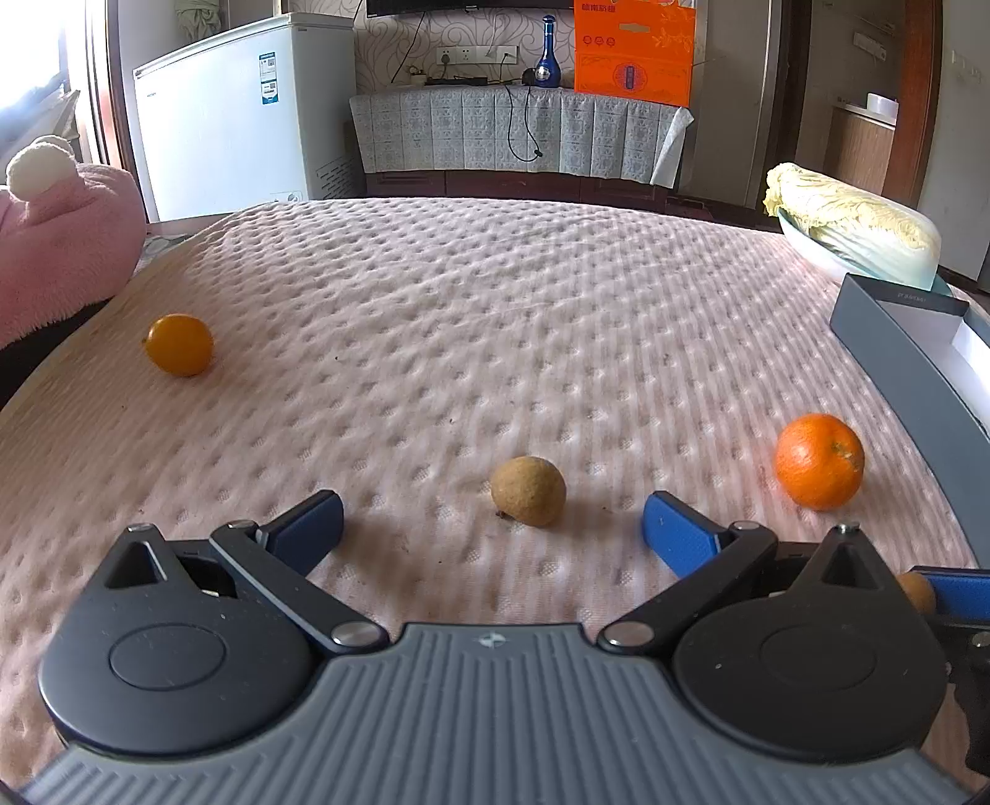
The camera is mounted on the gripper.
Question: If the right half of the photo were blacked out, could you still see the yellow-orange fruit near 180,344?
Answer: yes

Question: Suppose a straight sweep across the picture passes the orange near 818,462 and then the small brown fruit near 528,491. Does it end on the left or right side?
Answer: left

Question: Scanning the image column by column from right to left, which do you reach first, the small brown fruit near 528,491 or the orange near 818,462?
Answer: the orange

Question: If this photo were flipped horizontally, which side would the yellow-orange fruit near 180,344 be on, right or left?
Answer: right

